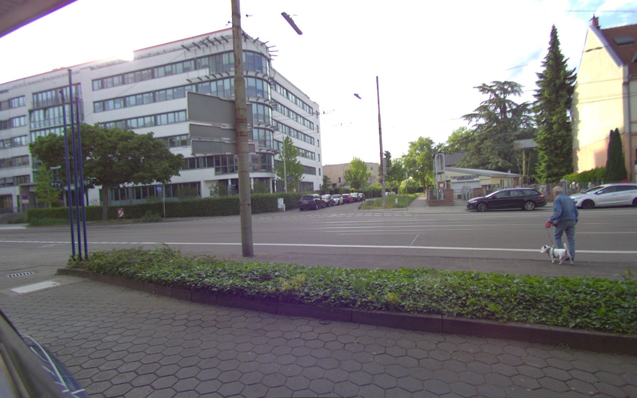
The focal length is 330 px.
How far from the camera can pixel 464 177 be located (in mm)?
42000

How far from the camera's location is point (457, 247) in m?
9.63

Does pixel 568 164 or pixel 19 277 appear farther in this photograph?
pixel 568 164

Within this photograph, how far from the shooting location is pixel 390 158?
39235mm

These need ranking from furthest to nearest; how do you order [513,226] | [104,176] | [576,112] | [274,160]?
[274,160] → [576,112] → [104,176] → [513,226]

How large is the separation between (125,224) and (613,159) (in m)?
42.3

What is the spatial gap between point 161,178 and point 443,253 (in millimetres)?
27647

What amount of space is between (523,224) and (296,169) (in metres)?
30.0

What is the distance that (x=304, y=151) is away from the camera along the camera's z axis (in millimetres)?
64546

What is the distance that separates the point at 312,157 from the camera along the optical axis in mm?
68986

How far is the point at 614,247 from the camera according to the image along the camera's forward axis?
8.47 meters

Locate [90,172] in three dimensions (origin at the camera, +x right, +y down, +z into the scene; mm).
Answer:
(-20994, -2299, 31190)

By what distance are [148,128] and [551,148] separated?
50.9 metres

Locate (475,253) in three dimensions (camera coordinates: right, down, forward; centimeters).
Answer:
(435, 145, 890)

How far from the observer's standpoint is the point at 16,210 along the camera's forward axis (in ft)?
177

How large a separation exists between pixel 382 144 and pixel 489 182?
712 inches

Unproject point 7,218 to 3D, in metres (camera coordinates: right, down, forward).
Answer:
(-43.36, 2.87, 46.91)

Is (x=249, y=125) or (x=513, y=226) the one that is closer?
(x=249, y=125)

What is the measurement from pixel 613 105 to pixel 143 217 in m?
42.9

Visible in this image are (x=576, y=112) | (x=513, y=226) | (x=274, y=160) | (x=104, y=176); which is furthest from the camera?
(x=274, y=160)

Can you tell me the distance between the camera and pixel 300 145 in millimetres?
62218

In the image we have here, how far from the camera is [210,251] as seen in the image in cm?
1157

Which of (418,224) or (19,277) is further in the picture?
(418,224)
